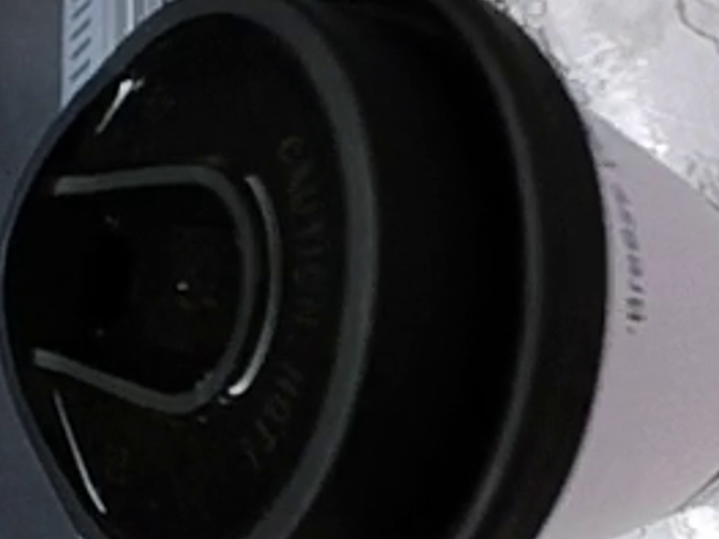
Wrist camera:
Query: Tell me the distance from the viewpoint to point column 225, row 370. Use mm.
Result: 94 mm
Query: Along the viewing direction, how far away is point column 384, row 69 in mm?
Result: 89 mm
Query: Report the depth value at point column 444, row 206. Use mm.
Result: 85 mm
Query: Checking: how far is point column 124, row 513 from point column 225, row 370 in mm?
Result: 24 mm
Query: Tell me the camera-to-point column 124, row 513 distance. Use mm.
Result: 103 mm
